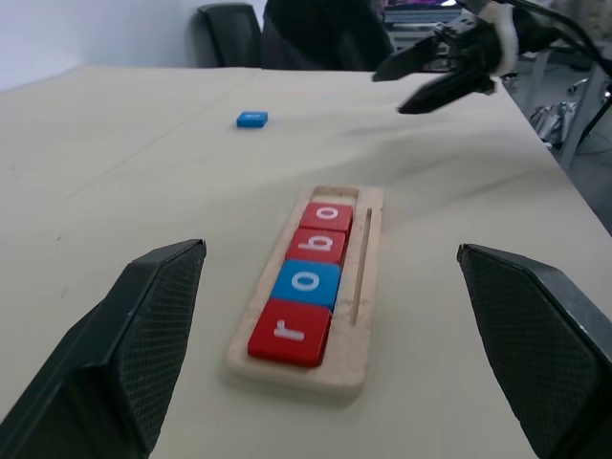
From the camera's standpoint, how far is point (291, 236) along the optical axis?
0.23 m

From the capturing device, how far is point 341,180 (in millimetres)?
305

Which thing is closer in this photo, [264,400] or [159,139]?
[264,400]

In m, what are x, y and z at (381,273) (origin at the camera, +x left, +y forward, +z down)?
(-0.042, 0.211, 0.023)

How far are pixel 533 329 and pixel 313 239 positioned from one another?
0.15 m

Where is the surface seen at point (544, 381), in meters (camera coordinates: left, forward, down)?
(-0.043, 0.067, 0.027)

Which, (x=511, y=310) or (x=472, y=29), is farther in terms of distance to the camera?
(x=472, y=29)

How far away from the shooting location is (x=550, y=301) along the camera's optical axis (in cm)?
6.6

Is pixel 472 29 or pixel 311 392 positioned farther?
pixel 472 29

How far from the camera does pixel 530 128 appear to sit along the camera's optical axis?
1.251 feet

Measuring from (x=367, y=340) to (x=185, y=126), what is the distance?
36.4cm

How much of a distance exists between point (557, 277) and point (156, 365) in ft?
0.26

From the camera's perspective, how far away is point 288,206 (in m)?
0.27

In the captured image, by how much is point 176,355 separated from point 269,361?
78 mm

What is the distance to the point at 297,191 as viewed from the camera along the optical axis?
0.29 meters

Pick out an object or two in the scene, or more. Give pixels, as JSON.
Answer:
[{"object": "black chair", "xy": [230, 32]}]

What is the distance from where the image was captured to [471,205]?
0.27 m

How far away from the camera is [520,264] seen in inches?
3.04
